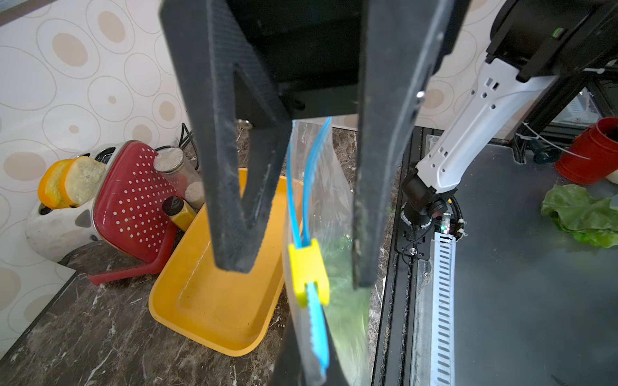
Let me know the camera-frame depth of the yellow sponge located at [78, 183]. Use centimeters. 40.6
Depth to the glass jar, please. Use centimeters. 49.2
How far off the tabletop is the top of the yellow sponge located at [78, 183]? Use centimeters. 22.5
